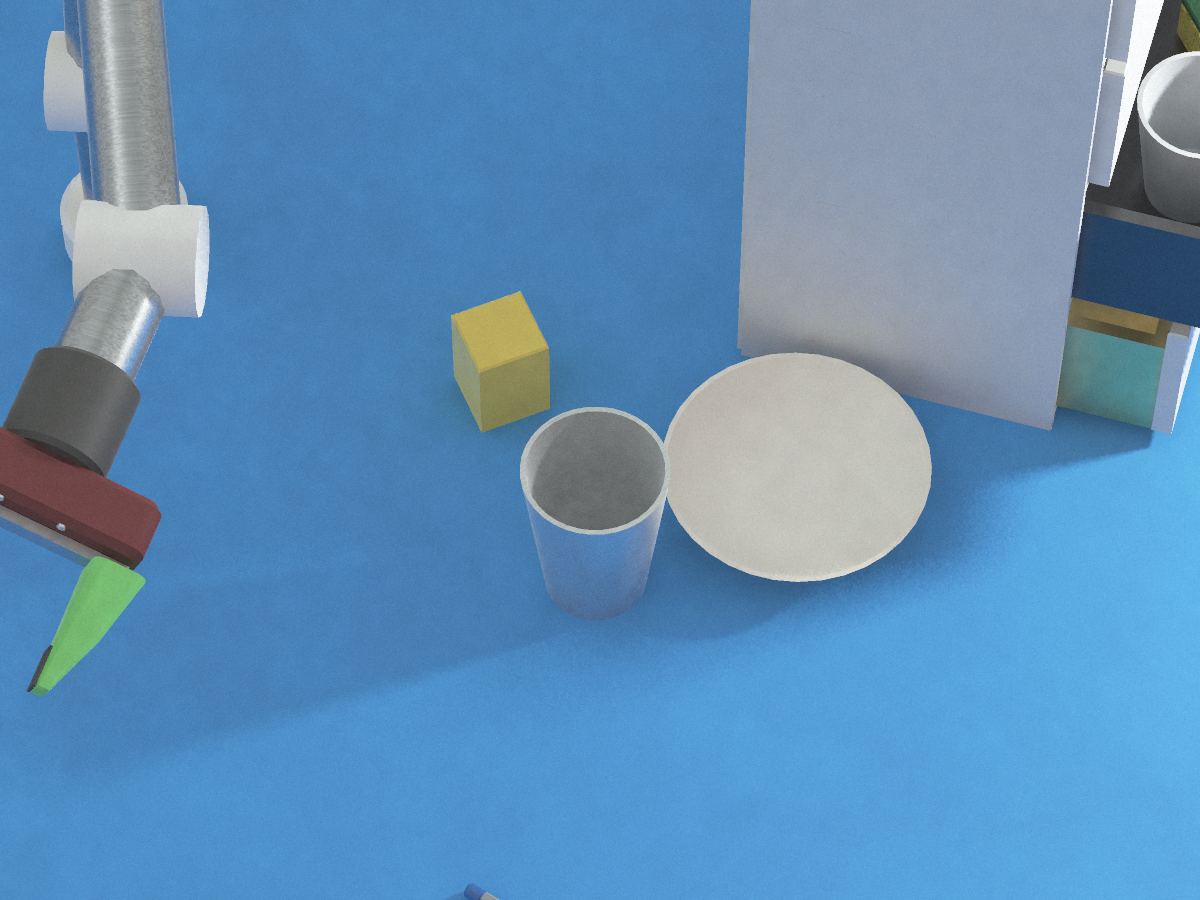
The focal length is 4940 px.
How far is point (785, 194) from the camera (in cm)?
276.7
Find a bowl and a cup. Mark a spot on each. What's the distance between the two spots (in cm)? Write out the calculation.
Bowl: pixel (797, 467), depth ≈ 286.9 cm
Cup: pixel (595, 507), depth ≈ 282.6 cm
Gap in the image plane ≈ 12.0 cm
Depth gap = 286.9 - 282.6 = 4.3 cm
Straight-line distance = sqrt(gap in the image plane^2 + depth gap^2) = sqrt(12.0^2 + 4.3^2) = 12.7 cm
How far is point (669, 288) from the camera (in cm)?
294.1
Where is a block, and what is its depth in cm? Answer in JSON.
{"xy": [501, 361], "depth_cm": 283.4}
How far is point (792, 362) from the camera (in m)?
2.876
